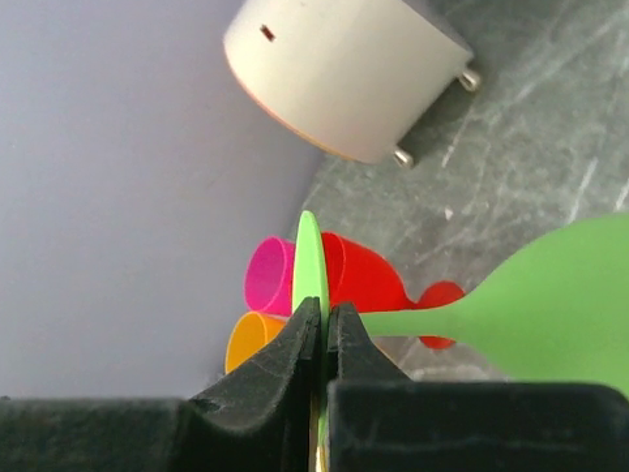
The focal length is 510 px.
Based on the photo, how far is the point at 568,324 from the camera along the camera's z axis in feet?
0.515

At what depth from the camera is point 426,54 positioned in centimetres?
51.3

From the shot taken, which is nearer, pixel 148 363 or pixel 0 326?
pixel 0 326

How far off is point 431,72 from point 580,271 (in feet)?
1.369

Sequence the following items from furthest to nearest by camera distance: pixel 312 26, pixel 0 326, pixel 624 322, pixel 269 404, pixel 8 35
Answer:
pixel 0 326, pixel 8 35, pixel 312 26, pixel 624 322, pixel 269 404

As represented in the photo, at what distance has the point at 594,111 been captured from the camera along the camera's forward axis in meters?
0.459

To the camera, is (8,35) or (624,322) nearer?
(624,322)

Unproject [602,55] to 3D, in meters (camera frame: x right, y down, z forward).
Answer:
(0.274, -0.172, 0.469)

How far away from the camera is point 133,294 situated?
83.7 centimetres

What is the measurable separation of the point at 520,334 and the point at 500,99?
46.1 centimetres

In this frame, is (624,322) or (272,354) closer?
(272,354)

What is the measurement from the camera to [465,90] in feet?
2.010

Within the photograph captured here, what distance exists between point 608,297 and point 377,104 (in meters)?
0.420

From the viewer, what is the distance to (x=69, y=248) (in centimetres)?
77.2

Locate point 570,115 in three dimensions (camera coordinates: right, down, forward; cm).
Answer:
(24.8, -11.7, 48.0)

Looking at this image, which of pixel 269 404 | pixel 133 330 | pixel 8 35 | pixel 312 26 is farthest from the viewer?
pixel 133 330

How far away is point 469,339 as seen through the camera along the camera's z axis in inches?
6.73

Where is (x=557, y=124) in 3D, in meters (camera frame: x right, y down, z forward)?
(0.239, -0.110, 0.488)

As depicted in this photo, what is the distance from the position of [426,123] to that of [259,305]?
31.7cm

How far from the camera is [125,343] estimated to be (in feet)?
2.820

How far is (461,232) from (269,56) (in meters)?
0.273

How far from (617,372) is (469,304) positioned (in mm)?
51

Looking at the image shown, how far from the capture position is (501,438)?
0.031 m
